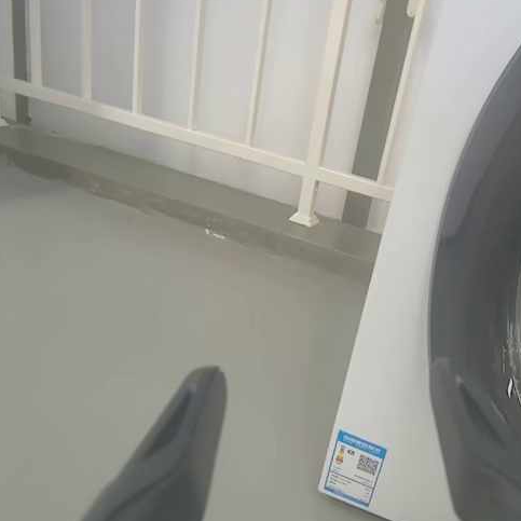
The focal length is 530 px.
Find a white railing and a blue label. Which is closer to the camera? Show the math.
White railing: at (192, 68), depth: about 132.4 cm
Blue label: at (353, 467), depth: about 65.8 cm
Compare the depths: 65.8 < 132.4
Closer: blue label
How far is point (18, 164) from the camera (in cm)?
148.4
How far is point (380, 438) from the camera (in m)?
0.628
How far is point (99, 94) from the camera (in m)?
1.433
